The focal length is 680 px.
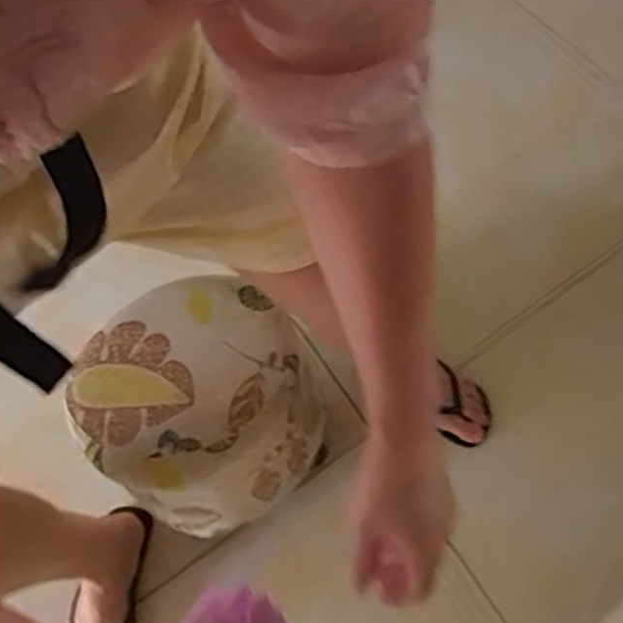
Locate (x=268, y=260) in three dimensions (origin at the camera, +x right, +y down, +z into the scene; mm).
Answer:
(-31, -45, 588)

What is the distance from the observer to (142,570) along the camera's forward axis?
991 mm

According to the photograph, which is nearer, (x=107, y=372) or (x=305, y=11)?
(x=305, y=11)

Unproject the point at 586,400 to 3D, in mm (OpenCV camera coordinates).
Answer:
(526, 170, 1233)

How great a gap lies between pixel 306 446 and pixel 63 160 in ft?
1.813

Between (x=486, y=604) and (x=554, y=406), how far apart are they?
19.30 inches

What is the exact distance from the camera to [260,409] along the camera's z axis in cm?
82.0

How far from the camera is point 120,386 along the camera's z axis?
0.862 meters

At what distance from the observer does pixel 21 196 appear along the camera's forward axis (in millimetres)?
529

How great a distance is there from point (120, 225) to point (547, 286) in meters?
1.040

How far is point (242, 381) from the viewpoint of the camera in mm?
839

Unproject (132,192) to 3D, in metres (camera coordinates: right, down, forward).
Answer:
(-0.126, -0.091, 0.538)

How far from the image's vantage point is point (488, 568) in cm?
91.2

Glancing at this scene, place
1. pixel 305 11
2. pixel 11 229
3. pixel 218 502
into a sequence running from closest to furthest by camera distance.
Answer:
pixel 305 11 → pixel 11 229 → pixel 218 502

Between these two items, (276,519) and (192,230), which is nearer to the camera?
(192,230)

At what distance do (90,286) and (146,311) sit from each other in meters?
0.325

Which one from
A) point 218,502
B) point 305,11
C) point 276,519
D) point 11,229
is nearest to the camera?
point 305,11

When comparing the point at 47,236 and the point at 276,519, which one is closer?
the point at 47,236

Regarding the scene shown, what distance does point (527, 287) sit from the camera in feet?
4.594

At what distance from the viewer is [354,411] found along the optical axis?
106.7cm

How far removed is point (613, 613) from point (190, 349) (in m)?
0.610

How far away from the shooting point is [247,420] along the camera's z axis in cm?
81.8

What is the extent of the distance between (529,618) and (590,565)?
0.108m
